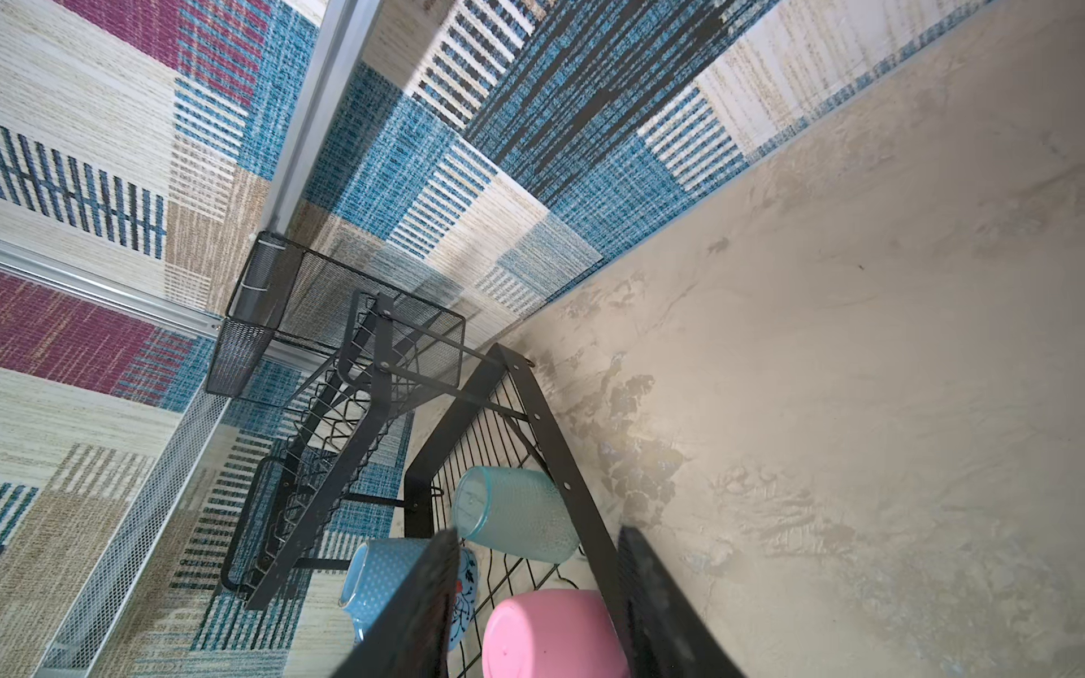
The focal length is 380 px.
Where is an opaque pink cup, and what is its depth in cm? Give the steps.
Position in the image: (548, 637)
Edge pixels: (485, 633), (615, 633)
Span in pixels = 615 - 485 = 130 px
Actual span ≈ 9.8 cm
Distance = focal length · actual span / span in pixels = 380 · 9.8 / 130 = 28.6 cm
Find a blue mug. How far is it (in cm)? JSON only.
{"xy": [382, 561], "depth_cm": 34.4}
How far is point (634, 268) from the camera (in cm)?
50.2
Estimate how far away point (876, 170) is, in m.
0.322
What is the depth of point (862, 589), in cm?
23.8
